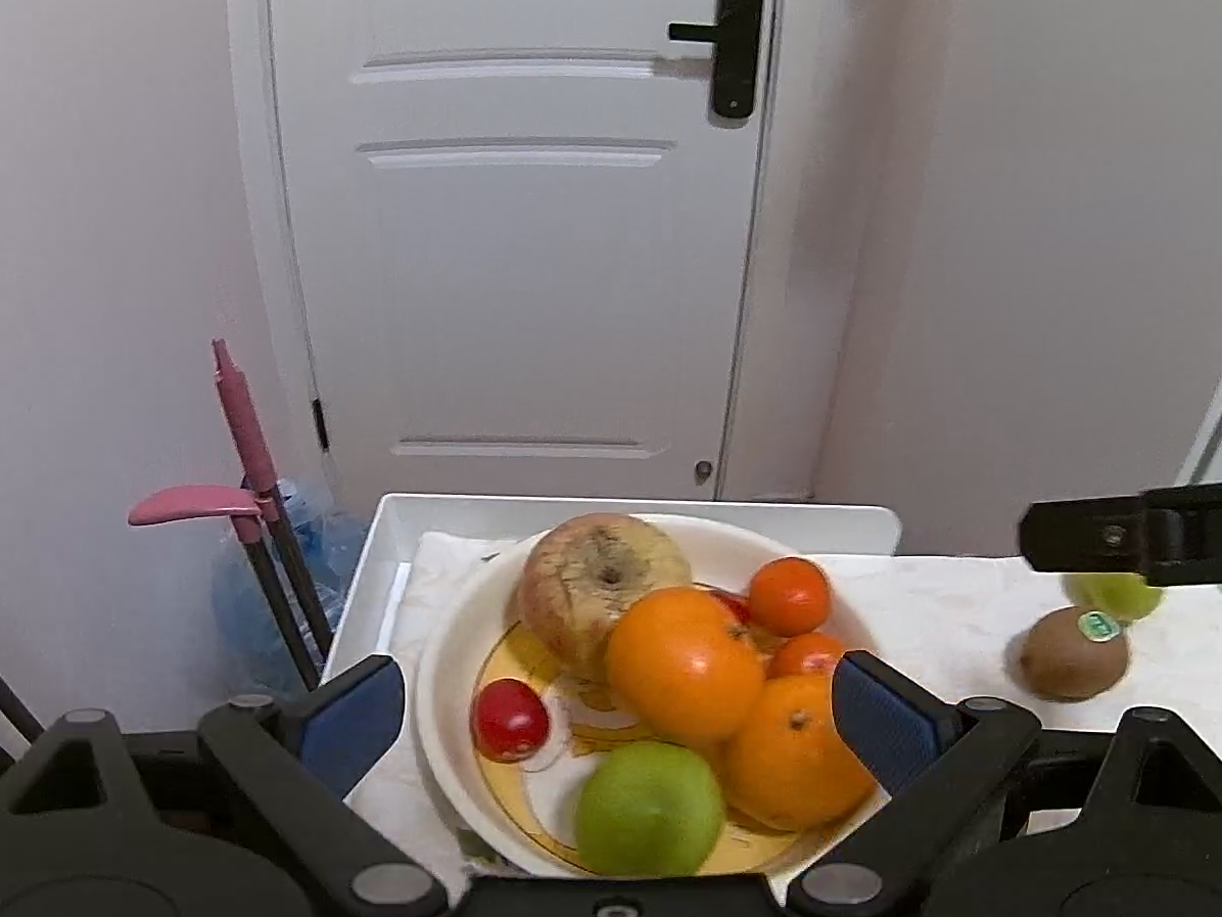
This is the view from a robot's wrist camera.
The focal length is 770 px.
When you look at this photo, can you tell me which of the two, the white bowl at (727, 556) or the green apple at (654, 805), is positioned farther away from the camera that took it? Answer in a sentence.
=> Of the white bowl at (727, 556) and the green apple at (654, 805), the more remote from the camera is the white bowl.
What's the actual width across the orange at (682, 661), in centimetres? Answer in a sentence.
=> The physical width of the orange at (682, 661) comes out to 5.5 cm.
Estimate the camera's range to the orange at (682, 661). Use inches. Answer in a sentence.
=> In camera coordinates, the orange at (682, 661) has a depth of 9.7 in.
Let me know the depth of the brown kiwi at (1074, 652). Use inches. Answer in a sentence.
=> From where the picture was taken, the brown kiwi at (1074, 652) is about 12.6 in away.
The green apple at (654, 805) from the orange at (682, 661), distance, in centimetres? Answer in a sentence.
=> The green apple at (654, 805) and the orange at (682, 661) are 4.9 cm apart.
